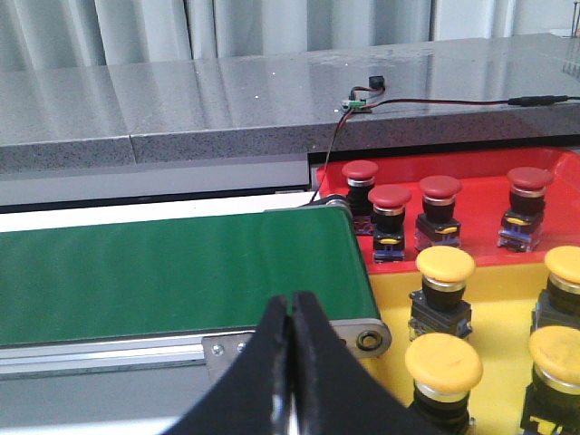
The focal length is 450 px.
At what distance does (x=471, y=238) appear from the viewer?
0.463 metres

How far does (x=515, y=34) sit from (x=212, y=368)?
3.686 feet

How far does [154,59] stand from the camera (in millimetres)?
1132

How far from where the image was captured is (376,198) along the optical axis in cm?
39.6

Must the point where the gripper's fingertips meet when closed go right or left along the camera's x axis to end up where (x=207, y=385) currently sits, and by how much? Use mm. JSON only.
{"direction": "left", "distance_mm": 55}

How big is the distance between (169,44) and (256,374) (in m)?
1.149

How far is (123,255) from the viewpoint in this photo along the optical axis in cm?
35.6

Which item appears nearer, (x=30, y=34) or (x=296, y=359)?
(x=296, y=359)

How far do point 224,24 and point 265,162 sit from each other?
64.2 centimetres

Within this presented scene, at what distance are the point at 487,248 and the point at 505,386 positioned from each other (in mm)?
172

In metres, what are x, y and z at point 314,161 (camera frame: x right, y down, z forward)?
(0.037, -0.060, 0.590)

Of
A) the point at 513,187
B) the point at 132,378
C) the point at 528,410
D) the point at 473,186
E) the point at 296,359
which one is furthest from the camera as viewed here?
the point at 473,186

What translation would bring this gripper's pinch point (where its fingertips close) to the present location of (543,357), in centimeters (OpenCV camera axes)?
(12.7, 4.5, 11.3)

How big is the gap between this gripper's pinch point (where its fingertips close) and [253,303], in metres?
0.182

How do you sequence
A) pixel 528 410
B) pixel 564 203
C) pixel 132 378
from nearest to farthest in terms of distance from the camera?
pixel 528 410, pixel 132 378, pixel 564 203

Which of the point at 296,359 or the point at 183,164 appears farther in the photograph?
the point at 183,164

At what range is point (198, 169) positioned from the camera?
59.2 centimetres

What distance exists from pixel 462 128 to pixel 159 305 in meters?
0.425

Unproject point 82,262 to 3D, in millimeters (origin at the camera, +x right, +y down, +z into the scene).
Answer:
(-161, 43, 353)

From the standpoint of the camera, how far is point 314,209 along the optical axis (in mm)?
400

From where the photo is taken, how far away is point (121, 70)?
101.0 cm

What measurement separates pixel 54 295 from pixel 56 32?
1038 mm

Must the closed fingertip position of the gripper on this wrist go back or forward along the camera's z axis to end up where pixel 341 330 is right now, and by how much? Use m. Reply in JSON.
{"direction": "forward", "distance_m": 0.153}

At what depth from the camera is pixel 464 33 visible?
1092mm

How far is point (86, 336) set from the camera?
278mm

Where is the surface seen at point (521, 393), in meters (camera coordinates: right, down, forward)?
(0.154, 0.123, 0.296)

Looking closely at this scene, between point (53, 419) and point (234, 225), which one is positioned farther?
point (234, 225)
